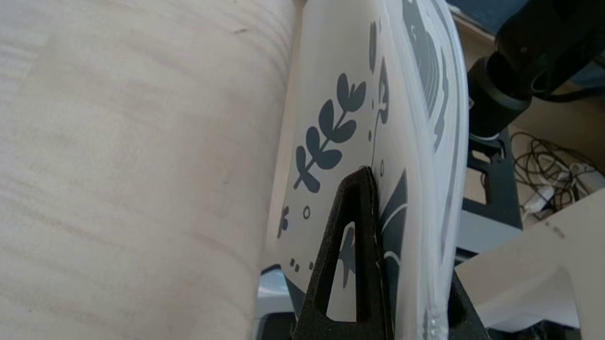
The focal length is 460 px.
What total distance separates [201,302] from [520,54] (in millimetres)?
439

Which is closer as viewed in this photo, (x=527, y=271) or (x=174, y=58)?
(x=174, y=58)

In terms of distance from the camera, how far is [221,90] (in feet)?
0.874

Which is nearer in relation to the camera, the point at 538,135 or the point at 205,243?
the point at 205,243

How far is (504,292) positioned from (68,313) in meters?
0.292

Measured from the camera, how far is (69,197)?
20.1cm

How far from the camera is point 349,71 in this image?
14.8 centimetres

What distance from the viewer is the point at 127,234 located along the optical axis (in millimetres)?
202

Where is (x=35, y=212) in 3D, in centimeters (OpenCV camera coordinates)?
(-10.9, 1.8, 19.2)

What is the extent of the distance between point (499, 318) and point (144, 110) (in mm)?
315

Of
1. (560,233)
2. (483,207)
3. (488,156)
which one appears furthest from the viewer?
(488,156)

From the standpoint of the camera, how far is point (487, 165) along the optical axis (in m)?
0.584

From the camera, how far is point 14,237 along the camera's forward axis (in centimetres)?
18.4

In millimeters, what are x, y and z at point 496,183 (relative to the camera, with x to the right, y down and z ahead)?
(250, 17, 569)

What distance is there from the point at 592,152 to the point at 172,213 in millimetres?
2104

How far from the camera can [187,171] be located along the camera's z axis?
0.755ft

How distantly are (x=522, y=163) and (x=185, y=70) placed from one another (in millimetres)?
1686

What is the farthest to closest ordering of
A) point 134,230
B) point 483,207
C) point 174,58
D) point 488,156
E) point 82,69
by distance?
point 488,156 > point 483,207 > point 174,58 > point 82,69 > point 134,230

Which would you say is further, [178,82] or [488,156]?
[488,156]

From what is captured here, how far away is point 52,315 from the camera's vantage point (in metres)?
0.175

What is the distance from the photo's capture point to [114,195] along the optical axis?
209 mm

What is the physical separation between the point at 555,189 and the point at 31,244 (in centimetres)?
183.0

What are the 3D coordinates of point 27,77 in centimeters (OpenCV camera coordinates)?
(-12.8, -4.3, 22.3)
